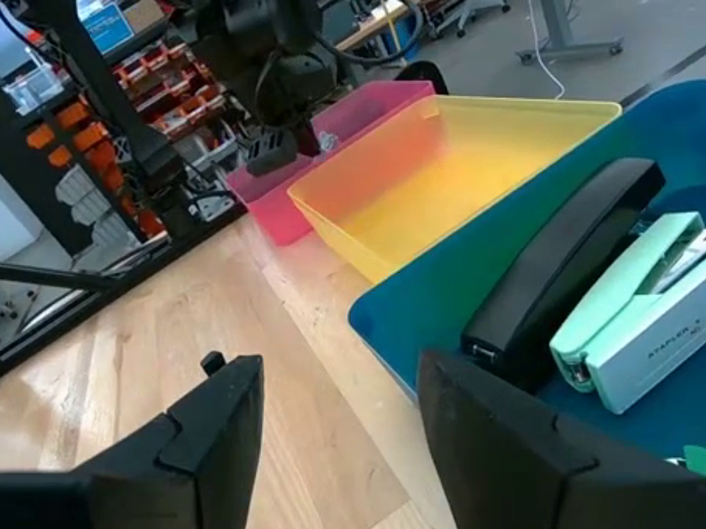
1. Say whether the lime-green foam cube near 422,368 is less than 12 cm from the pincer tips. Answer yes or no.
Not in frame.
